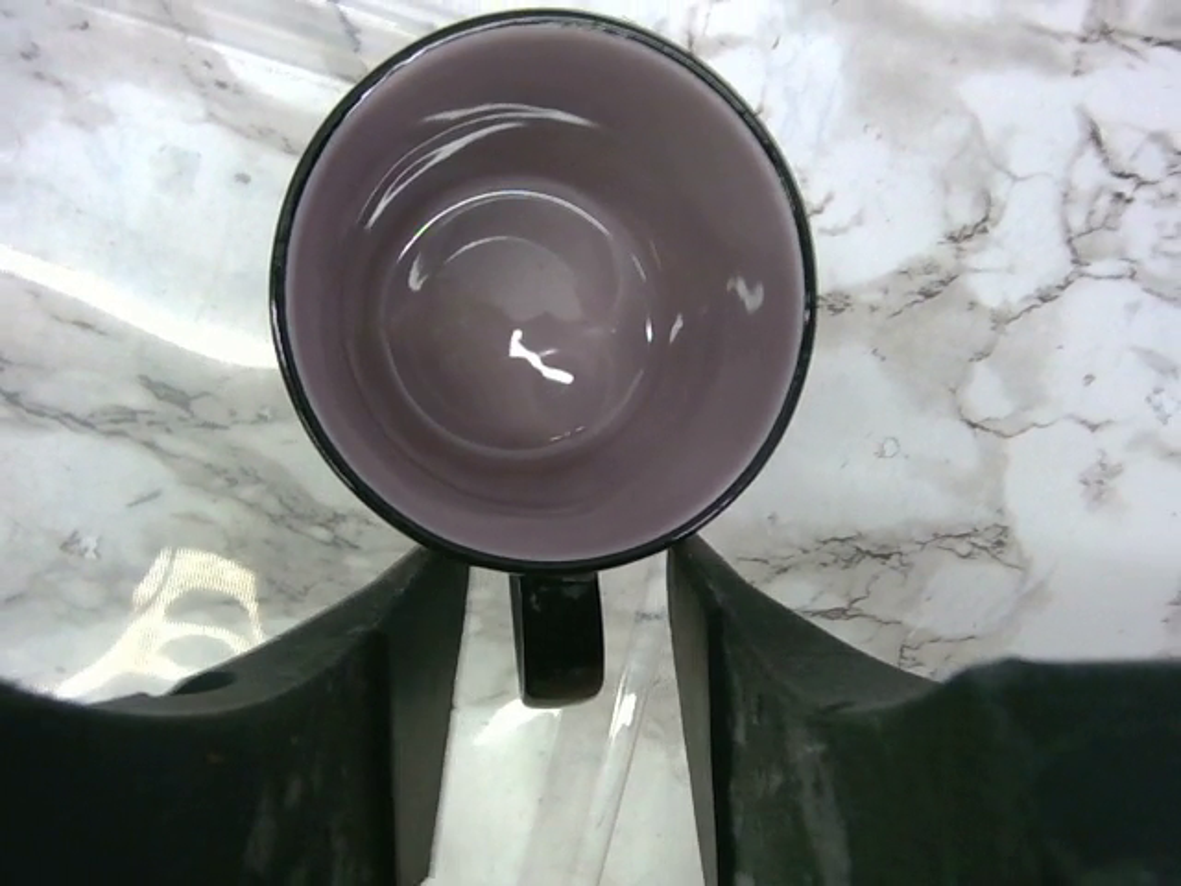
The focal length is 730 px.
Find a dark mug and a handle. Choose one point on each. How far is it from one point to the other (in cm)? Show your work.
Dark mug: at (543, 275), depth ≈ 15.6 cm
Handle: at (556, 610), depth ≈ 14.3 cm
Offset across the image ≈ 6.9 cm
Depth offset = 15.6 − 14.3 = 1.3 cm
Total distance = √(offset across the image² + depth offset²) = √(6.9² + 1.3²) = 7.0 cm
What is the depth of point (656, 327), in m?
0.16
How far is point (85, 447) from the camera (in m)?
0.19
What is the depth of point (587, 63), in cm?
11.7
